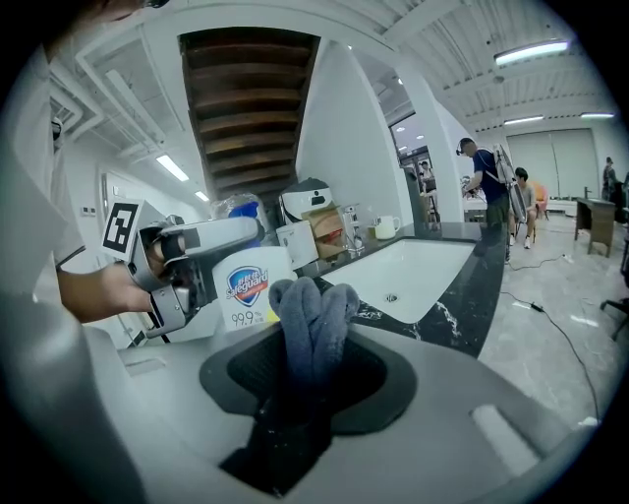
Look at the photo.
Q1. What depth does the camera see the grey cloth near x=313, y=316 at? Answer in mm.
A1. The camera is 85 mm from the grey cloth near x=313, y=316.

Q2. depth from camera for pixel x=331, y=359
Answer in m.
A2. 0.072 m or so.

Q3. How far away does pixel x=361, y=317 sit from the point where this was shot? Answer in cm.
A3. Its depth is about 21.3 cm.

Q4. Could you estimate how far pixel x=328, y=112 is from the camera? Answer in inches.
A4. Roughly 48.5 in from the viewpoint.

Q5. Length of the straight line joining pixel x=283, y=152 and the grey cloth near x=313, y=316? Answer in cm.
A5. My estimate is 236.7 cm.

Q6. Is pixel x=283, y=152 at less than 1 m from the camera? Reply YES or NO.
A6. NO

